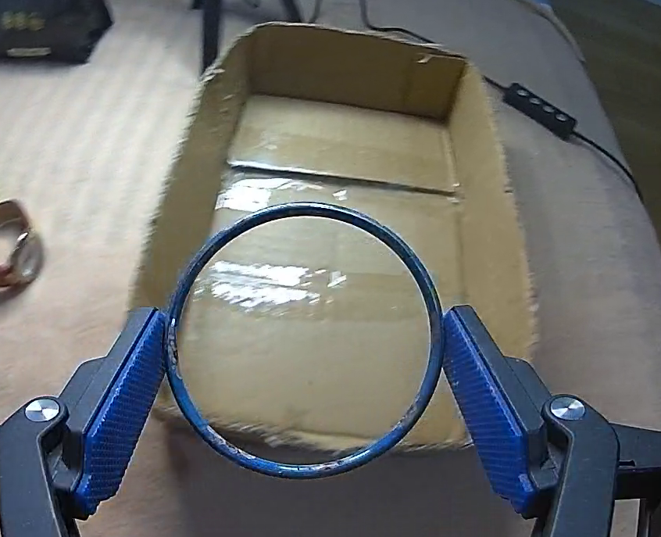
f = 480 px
depth of point (267, 524)
(1) 0.211 m
(2) 0.130 m
Answer:
1
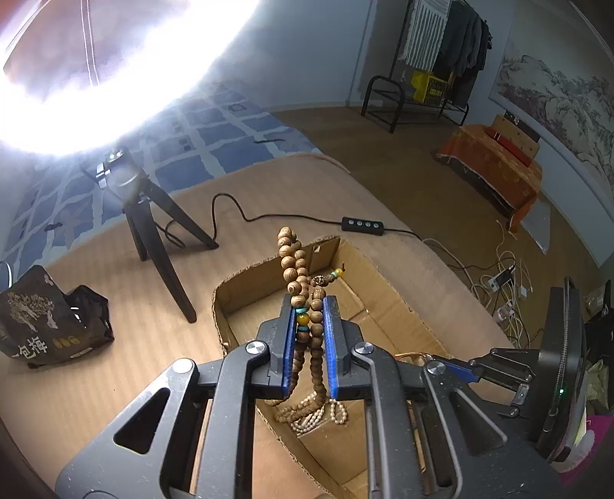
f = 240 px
depth of point (316, 93)
(1) 3.411 m
(2) 1.572 m
Answer:
2
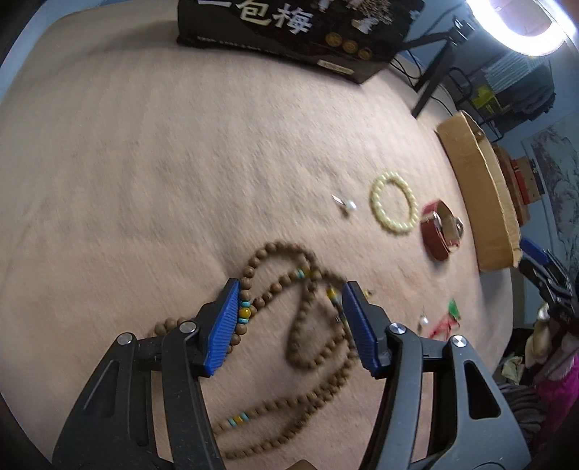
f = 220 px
depth of point (367, 259)
(1) 1.012 m
(2) 0.159 m
(3) 0.546 m
(4) 0.295 m
Answer:
2
